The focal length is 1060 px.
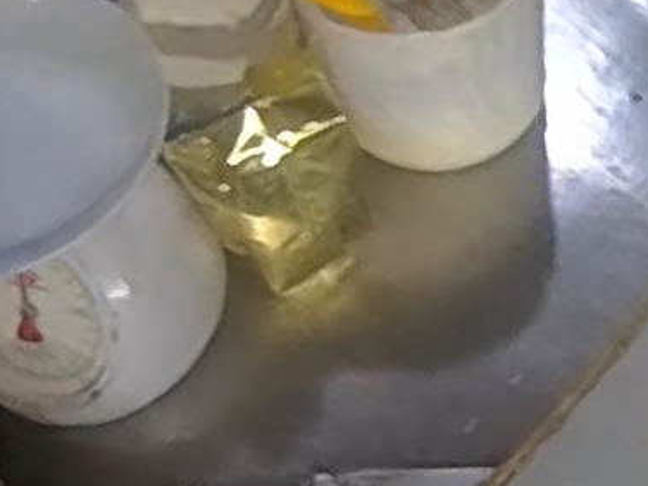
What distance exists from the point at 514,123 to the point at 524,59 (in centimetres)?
6.3

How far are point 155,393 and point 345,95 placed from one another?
0.233m

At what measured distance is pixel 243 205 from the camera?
2.311 feet

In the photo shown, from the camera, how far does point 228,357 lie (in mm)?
765

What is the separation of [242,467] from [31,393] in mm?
137

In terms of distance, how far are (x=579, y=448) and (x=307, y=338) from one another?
0.213 m

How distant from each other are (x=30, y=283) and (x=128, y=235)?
0.070m

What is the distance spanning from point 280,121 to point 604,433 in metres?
0.284

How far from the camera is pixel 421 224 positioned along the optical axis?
2.626 feet

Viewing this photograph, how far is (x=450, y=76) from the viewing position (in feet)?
2.368

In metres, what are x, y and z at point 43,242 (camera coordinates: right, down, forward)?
(-0.144, 0.002, 0.629)

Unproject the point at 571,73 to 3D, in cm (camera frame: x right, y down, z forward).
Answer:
(19.3, -13.4, 83.4)

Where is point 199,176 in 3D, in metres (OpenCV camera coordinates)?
(-0.069, -0.037, 0.678)

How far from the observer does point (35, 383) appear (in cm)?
73.9

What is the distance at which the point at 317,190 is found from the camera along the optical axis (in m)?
0.730

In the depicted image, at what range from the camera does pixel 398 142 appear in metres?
0.781

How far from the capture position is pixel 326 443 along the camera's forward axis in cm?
72.8

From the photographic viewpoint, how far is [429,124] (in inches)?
30.09
